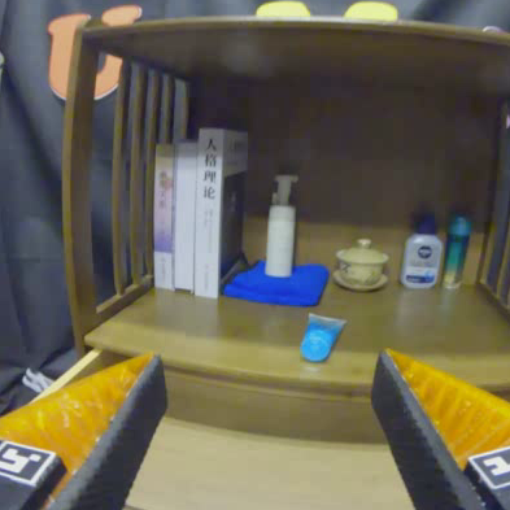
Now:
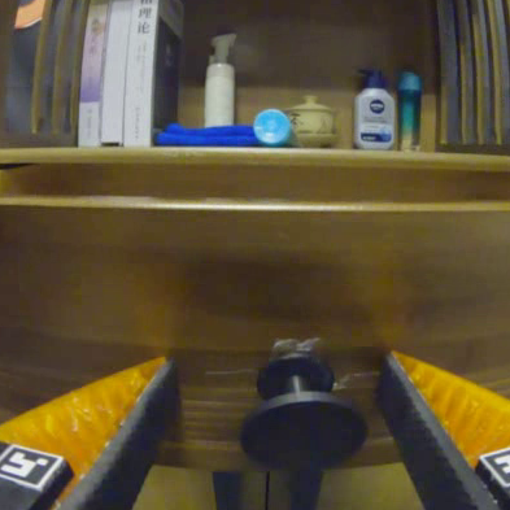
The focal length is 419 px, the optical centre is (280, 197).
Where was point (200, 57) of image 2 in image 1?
[264, 193]
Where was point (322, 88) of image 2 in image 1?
[377, 226]
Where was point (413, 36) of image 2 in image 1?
[472, 175]
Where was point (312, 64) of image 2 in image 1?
[372, 194]
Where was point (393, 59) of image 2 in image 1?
[449, 196]
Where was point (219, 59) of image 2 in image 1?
[282, 200]
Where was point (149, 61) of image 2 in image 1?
[216, 221]
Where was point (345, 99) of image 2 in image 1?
[397, 239]
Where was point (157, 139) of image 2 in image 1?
[224, 291]
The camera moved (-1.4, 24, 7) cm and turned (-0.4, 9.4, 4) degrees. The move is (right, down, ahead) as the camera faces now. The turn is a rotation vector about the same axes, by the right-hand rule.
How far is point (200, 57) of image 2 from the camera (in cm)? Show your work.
Same point in image 1: (264, 193)
Lens distortion: too large to triangulate
Depth by eye ≈ 62.8 cm
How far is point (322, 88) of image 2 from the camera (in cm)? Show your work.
Same point in image 1: (377, 226)
Lens distortion: too large to triangulate
Depth by eye ≈ 64.0 cm
